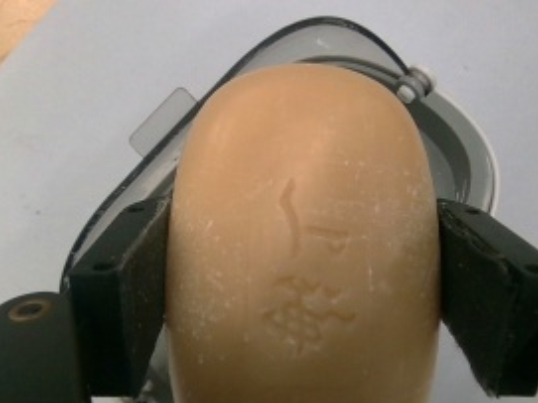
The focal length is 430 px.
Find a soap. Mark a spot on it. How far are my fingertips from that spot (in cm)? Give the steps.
Where the fingertips would meet: at (291, 219), depth ≈ 10.8 cm
Soap: at (302, 243), depth ≈ 7.9 cm
Forward = object depth - fingertip depth = 7.9 - 10.8 = -2.9 cm
Right of the fingertips ≈ 0.1 cm
Down from the fingertips ≈ 0.5 cm
Total distance = sqrt(forward^2 + right^2 + down^2) = sqrt((-2.9)^2 + 0.1^2 + 0.5^2) = 2.9 cm
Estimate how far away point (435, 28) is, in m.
0.177
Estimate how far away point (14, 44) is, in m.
0.196
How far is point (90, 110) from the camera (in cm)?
17.8
